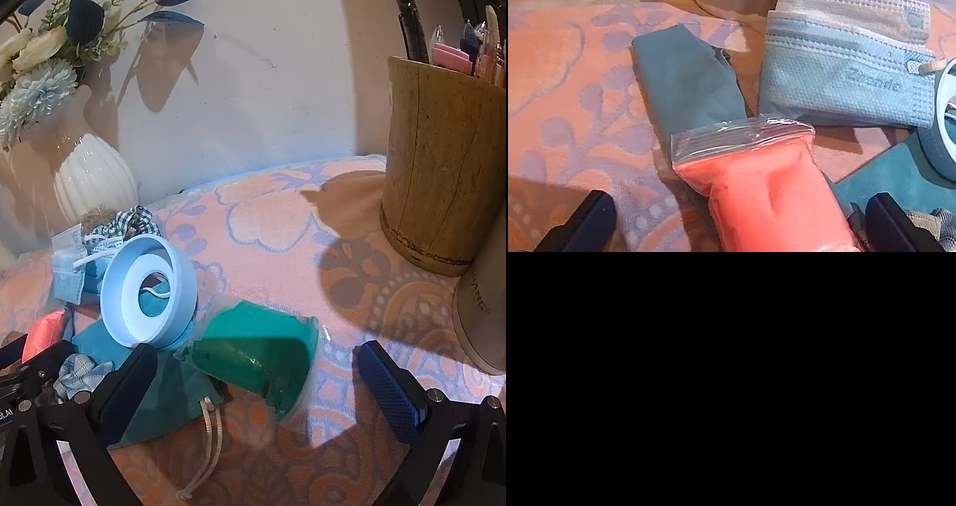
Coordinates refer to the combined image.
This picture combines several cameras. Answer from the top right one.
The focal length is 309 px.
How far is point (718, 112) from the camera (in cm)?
13.1
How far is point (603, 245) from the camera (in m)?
0.09
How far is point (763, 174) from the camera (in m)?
0.10
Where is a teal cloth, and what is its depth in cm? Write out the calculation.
Location: (687, 83)
Opposite edges: (645, 97), (729, 64)
Apparent size = √((729 - 645)² + (97 - 64)²) = 90 px
True size ≈ 4.2 cm
Depth = focal length × true size / apparent size = 309 × 4.2 / 90 = 14.4 cm
